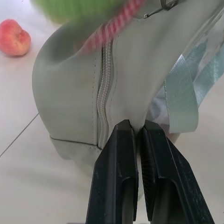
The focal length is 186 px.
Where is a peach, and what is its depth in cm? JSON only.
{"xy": [12, 38], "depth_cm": 31.3}
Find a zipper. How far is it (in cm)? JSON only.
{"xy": [104, 88], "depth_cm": 10.7}
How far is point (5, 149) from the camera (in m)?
0.23
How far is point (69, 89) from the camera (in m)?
0.12
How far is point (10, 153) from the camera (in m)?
0.23
